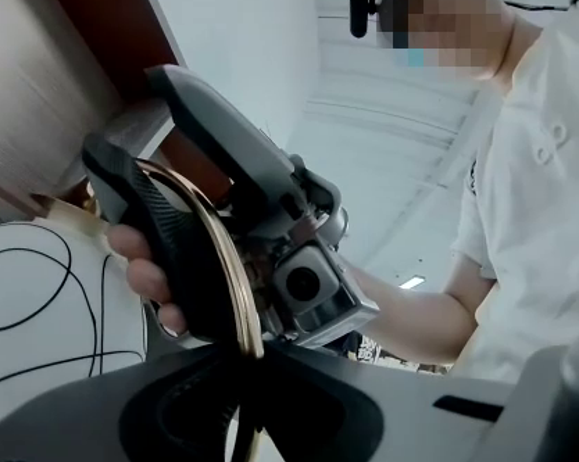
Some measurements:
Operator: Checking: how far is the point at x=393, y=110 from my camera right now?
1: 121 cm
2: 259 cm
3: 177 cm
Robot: 3: 177 cm
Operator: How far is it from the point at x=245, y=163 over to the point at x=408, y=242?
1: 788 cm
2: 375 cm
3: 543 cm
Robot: 2: 375 cm
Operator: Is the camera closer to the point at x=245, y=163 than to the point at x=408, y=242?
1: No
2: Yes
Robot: 2: Yes
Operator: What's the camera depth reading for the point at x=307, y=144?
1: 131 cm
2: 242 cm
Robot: 2: 242 cm
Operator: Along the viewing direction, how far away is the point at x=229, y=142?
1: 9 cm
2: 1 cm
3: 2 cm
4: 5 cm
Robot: 1: 9 cm
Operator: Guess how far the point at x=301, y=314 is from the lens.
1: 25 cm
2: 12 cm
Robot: 2: 12 cm
